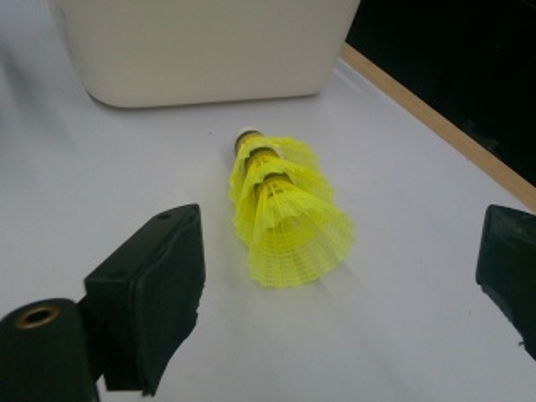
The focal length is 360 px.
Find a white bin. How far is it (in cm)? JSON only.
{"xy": [163, 52], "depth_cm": 27.2}
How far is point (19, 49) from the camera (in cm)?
30.9
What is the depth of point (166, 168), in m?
0.27
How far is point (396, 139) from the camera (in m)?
0.40
